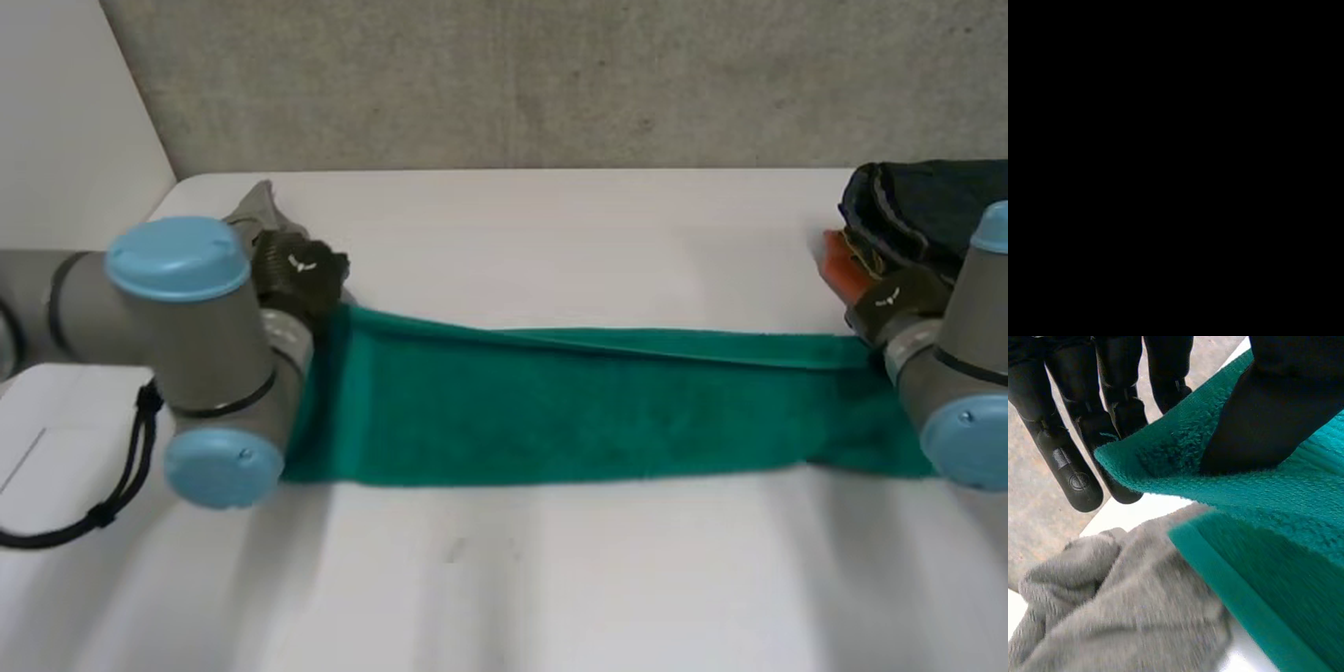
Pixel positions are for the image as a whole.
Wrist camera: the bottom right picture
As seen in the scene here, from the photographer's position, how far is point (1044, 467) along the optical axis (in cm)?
53.5

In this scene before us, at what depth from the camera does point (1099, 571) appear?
0.290 meters

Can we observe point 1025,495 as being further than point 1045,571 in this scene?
Yes

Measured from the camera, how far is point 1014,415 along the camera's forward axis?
1.614 feet

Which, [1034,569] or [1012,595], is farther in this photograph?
[1012,595]

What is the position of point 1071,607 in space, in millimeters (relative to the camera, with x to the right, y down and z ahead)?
(-102, 101, 259)

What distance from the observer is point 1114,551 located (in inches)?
11.89

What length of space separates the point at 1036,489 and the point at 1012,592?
22.7 centimetres

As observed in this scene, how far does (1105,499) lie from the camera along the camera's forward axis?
1.943 feet

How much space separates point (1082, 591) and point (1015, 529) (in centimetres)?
35.6

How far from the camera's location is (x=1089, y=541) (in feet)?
1.009

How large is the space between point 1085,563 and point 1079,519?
32.3cm

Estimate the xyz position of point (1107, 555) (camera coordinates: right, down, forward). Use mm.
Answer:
(-75, 57, 298)

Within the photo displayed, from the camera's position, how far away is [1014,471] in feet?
1.698

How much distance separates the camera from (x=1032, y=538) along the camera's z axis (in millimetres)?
564

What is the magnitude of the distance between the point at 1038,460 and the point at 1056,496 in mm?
81
